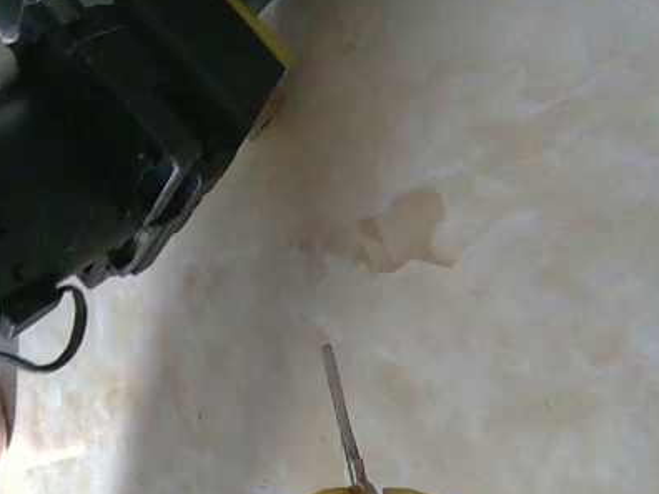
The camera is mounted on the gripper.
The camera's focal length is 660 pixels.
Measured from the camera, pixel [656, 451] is 14.8 centimeters away.
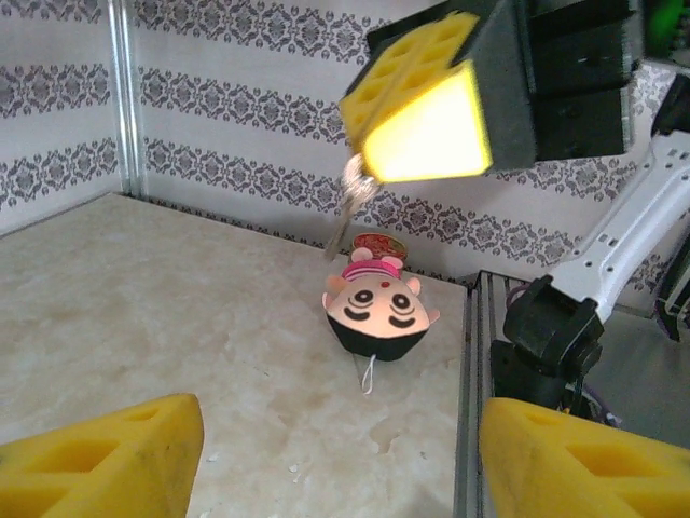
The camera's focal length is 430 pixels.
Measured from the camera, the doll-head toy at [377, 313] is 47.9 centimeters away.
